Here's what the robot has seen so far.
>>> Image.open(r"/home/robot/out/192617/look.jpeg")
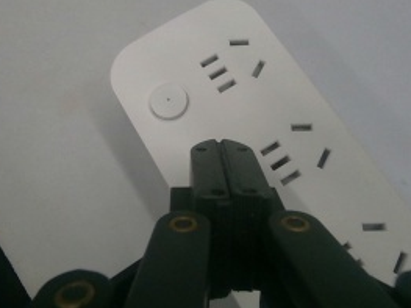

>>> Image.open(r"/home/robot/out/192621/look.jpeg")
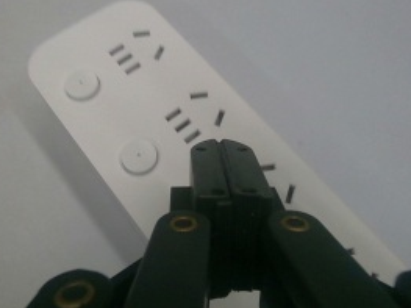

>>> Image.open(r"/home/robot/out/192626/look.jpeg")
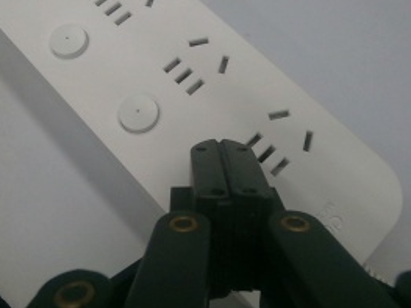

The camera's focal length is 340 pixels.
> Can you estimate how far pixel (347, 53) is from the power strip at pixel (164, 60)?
9.6 centimetres
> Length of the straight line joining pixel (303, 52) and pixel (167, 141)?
9.2 centimetres
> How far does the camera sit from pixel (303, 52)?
17.0 centimetres
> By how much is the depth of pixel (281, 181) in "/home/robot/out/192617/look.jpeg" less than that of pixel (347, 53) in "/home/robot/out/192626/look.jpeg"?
4.7 centimetres
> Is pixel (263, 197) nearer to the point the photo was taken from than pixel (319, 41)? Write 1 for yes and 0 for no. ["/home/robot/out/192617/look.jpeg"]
1
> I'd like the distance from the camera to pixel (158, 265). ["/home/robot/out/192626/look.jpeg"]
6.0 centimetres
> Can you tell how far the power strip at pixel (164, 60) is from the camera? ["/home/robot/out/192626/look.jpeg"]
12.8 centimetres
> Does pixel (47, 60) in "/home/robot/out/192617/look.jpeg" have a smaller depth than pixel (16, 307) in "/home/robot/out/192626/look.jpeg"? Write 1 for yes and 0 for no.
0
